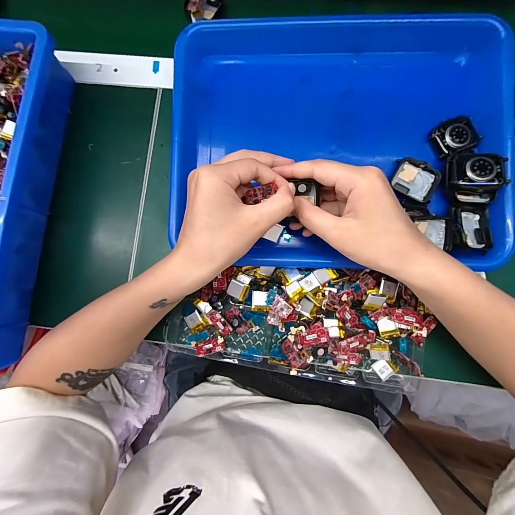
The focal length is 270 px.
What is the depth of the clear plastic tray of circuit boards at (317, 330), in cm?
27.9
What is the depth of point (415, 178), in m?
0.270
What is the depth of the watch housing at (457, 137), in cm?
27.2
